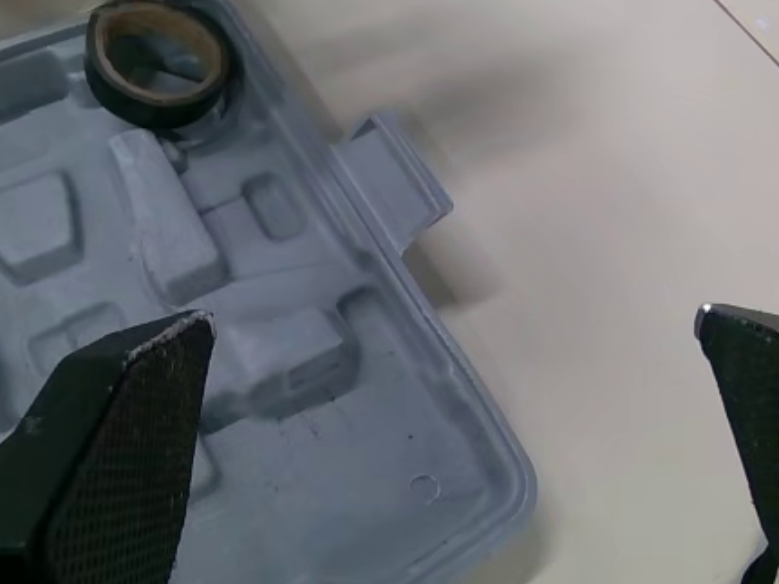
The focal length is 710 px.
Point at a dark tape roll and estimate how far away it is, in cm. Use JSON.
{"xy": [123, 24], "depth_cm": 22.3}
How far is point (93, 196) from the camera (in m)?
0.214
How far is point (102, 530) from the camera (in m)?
0.065
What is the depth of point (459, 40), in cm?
27.3
